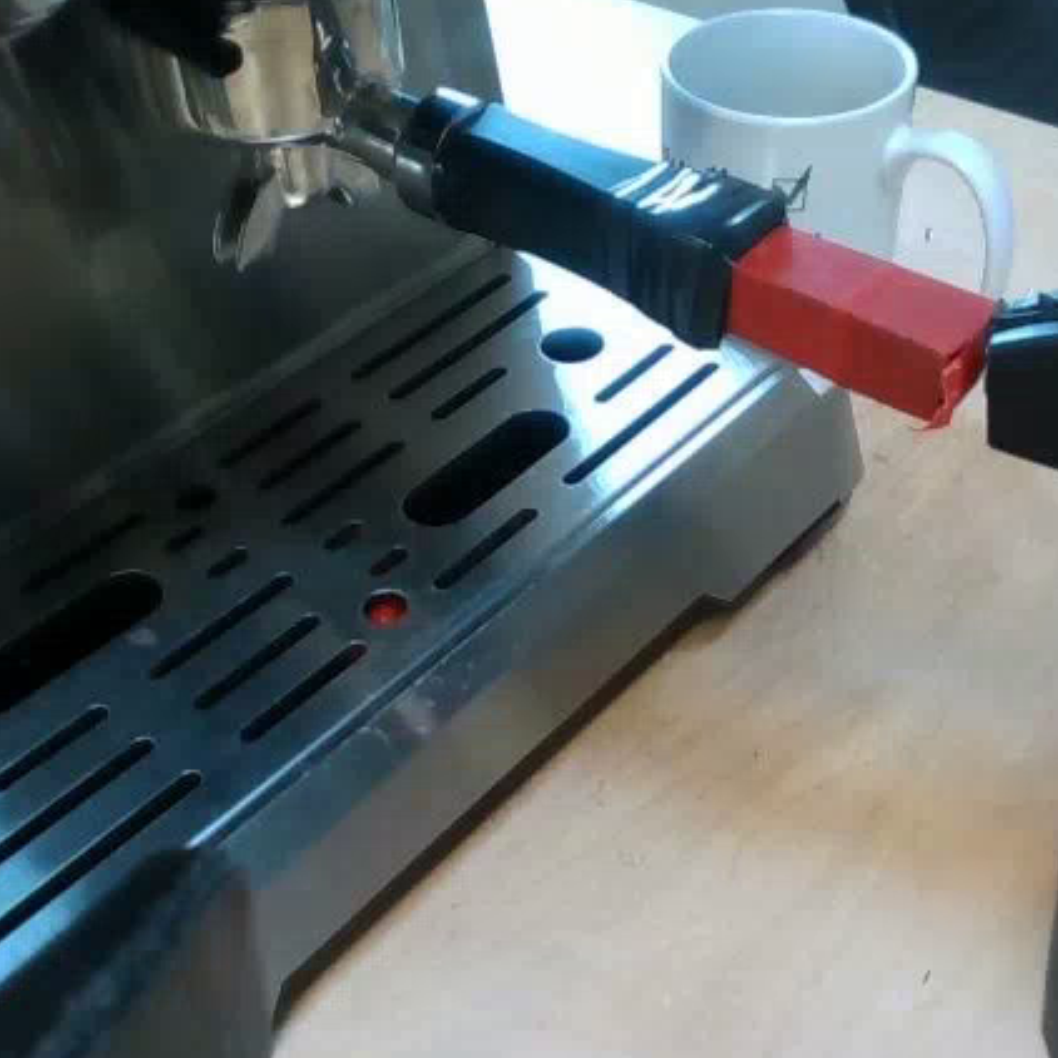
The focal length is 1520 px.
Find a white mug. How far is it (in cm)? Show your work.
Pixel: (788, 99)
Edge pixels: (663, 67), (1007, 184)
Size in the image = sqrt((1007 - 663)^2 + (184 - 67)^2) = 363 px
True size: about 11.6 cm
Depth = focal length * true size / size in the image = 1520 * 11.6 / 363 = 48.6 cm
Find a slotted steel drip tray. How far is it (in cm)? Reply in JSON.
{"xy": [294, 643], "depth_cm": 36.0}
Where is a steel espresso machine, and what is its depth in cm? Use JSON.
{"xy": [236, 500], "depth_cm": 39.3}
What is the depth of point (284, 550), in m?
0.378
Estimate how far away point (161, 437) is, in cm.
40.8
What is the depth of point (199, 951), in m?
0.104
